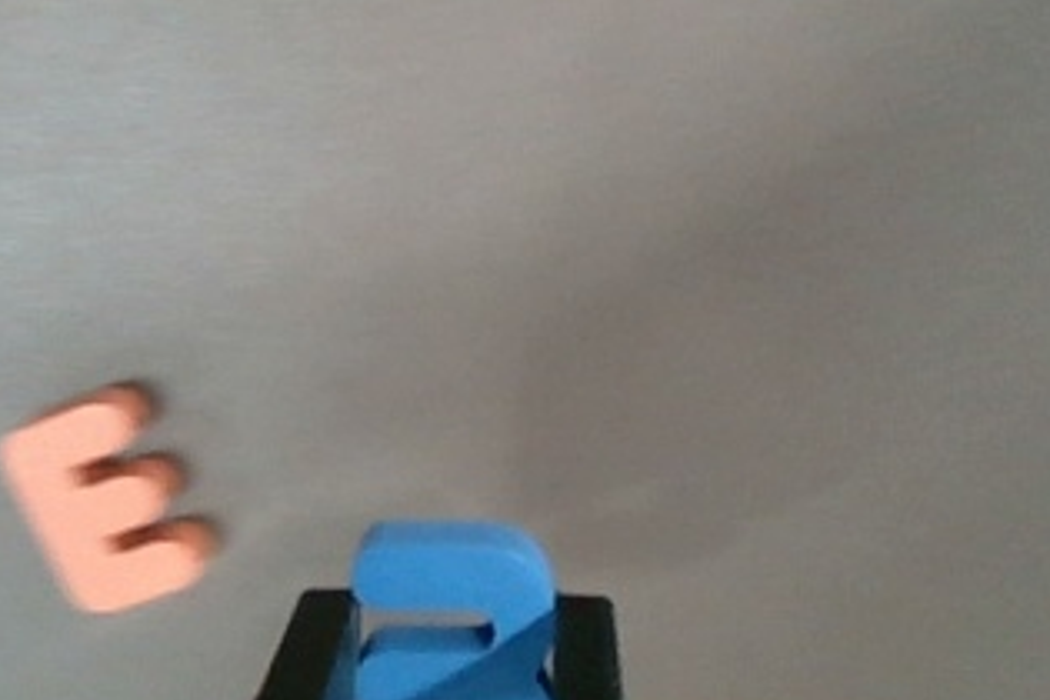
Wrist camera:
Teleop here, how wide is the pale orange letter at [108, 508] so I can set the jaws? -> about 2.4 centimetres
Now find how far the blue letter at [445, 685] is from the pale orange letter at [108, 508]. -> about 6.9 centimetres
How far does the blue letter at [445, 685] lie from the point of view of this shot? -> about 15.1 centimetres
